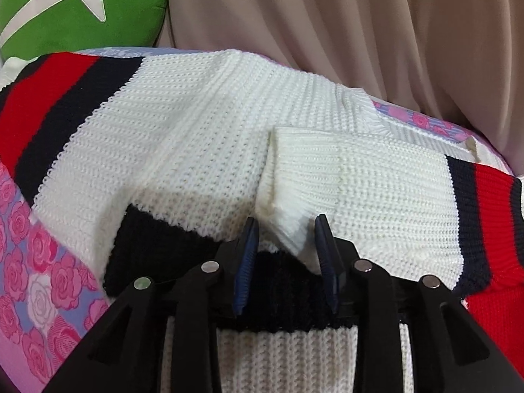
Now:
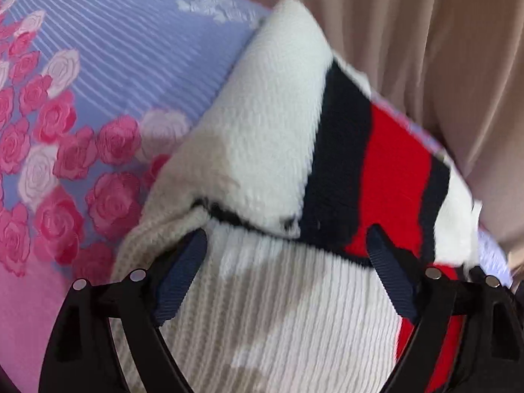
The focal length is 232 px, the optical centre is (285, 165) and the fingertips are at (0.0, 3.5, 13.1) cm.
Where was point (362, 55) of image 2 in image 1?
[355, 70]
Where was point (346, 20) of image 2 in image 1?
[323, 40]
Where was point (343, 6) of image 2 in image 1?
[314, 27]
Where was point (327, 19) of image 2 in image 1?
[304, 45]
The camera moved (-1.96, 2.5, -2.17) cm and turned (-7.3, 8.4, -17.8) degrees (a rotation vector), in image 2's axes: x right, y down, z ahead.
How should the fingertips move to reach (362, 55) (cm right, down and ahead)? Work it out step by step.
Match in image 1: (355, 70)
Lens distortion: too large to triangulate
Depth by eye: about 27.3 cm
Right of the camera: about 10.4 cm
Down from the camera: about -14.6 cm
From the fingertips = (right, down, depth) - fingertips = (10.4, -14.6, 27.3) - (0.0, 3.5, 13.1) = (10.4, -18.1, 14.2) cm
Between the fingers? no
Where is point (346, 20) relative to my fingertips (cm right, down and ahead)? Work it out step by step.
Match in image 1: (323, 40)
Lens distortion: too large to triangulate
Depth by eye: about 24.1 cm
Right of the camera: about 7.6 cm
Down from the camera: about -17.9 cm
From the fingertips = (right, down, depth) - fingertips = (7.6, -17.9, 24.1) - (0.0, 3.5, 13.1) = (7.6, -21.4, 11.0) cm
Between the fingers? no
